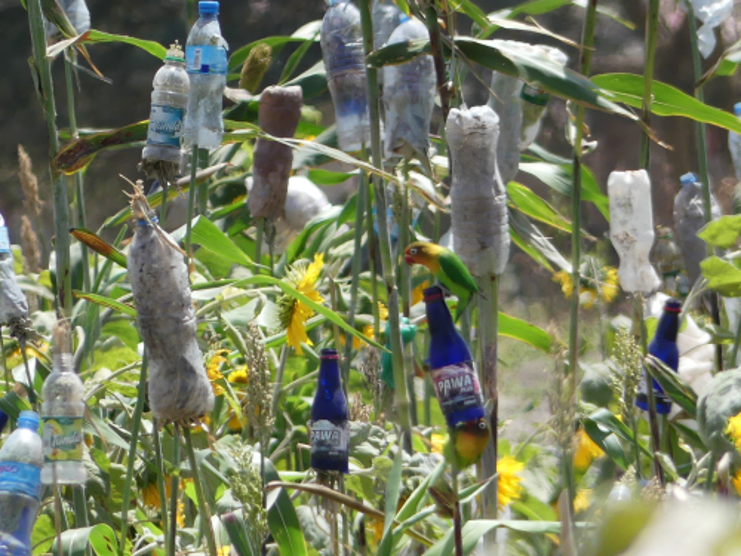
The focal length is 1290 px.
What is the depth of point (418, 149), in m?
2.113
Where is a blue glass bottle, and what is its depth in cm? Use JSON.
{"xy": [451, 363], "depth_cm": 177.8}
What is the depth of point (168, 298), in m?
1.744
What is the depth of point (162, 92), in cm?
196.3
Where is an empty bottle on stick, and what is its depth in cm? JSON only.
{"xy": [62, 418], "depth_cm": 184.8}
